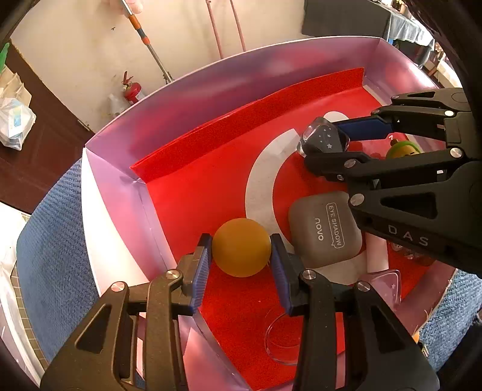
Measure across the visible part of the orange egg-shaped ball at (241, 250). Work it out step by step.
True span: about 3.7 cm
Opposite edges: (235, 218), (246, 277)
Span in the image = sqrt((246 - 235)^2 + (277 - 218)^2) = 60 px
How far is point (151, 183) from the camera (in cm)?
14.7
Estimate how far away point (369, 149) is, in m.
0.14
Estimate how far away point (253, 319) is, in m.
0.11
